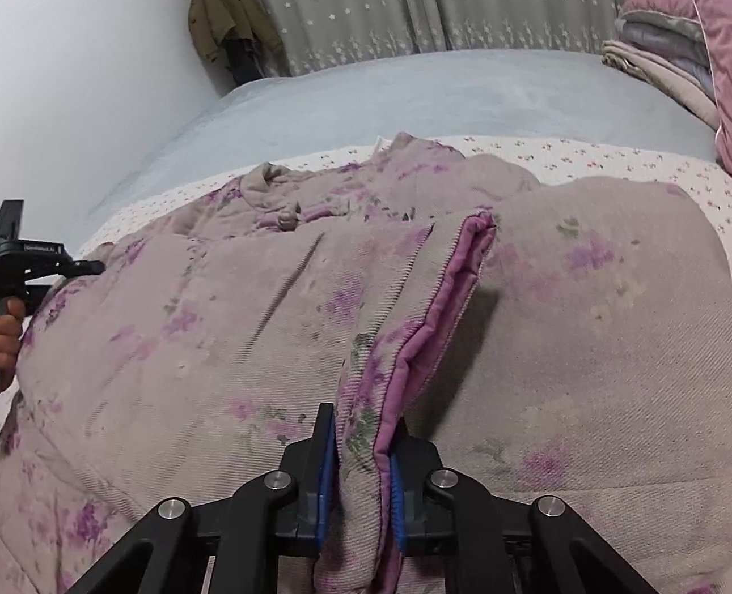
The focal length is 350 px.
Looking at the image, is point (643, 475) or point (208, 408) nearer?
point (643, 475)

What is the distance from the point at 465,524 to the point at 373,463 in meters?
0.035

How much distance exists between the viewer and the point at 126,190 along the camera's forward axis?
2.000 ft

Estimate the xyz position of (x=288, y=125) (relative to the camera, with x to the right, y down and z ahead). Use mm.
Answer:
(-125, -284, 522)

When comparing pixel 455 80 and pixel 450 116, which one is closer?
pixel 450 116

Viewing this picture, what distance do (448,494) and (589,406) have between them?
0.060m

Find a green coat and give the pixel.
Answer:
(223, 9)

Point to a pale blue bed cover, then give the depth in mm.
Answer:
(417, 88), 530 mm

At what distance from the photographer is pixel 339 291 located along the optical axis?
0.160m

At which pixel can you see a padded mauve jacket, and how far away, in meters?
(258,322), 0.167 meters

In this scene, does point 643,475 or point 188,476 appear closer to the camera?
point 643,475

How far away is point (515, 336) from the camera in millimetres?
118

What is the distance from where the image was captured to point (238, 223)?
279 millimetres

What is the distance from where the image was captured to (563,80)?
480mm

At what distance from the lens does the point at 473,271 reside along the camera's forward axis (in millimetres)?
117

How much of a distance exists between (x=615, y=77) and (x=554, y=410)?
0.820 metres

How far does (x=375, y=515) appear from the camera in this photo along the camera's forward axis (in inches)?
3.14

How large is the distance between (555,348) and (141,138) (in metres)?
1.957

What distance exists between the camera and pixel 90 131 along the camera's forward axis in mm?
1090

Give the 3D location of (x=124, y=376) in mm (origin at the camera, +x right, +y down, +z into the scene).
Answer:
(-148, 46, 174)
